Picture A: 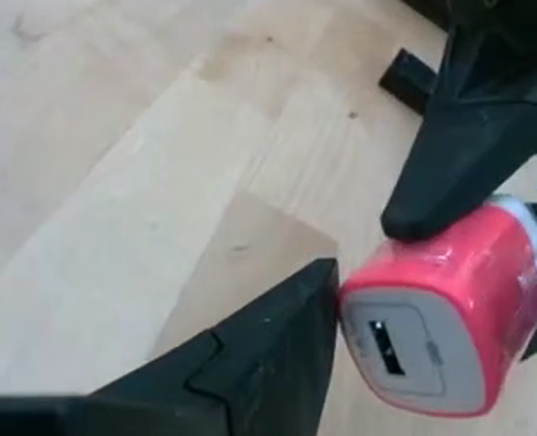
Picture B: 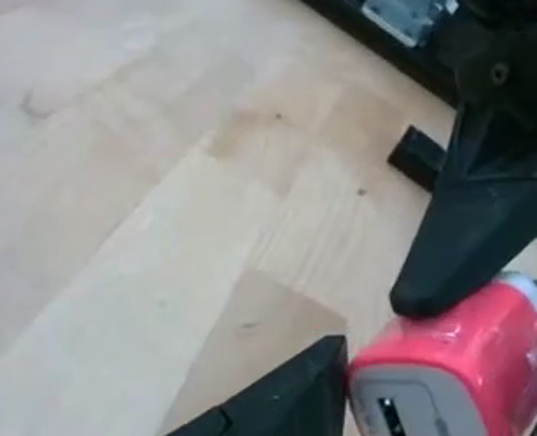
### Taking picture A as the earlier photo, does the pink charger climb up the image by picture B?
no

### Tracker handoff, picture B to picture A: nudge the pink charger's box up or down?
up

